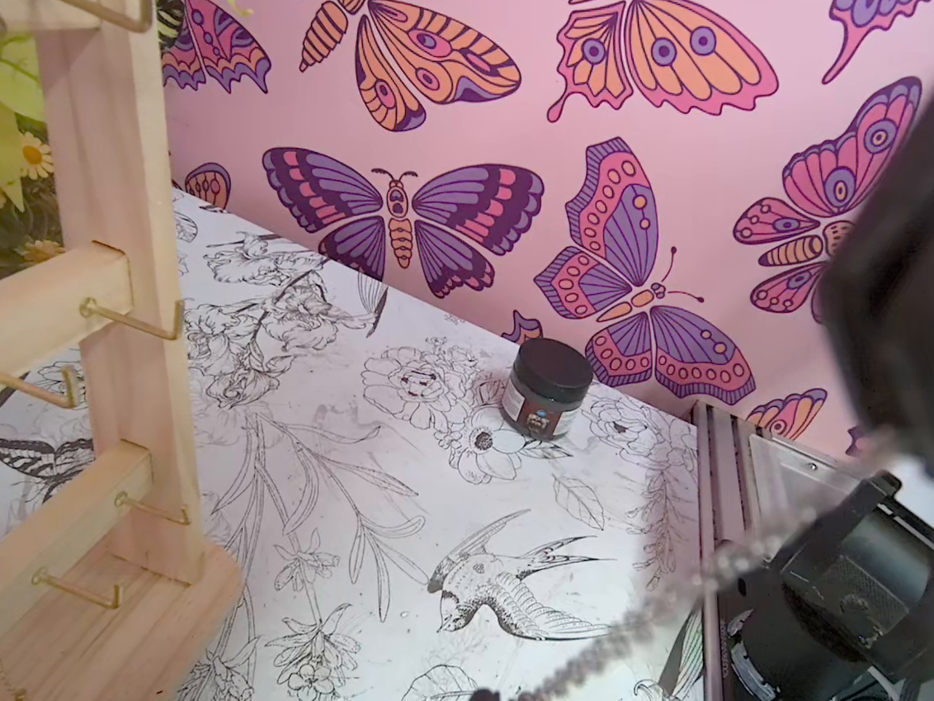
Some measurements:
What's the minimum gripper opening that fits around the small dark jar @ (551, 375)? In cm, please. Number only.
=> 6.4
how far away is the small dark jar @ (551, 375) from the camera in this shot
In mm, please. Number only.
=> 472
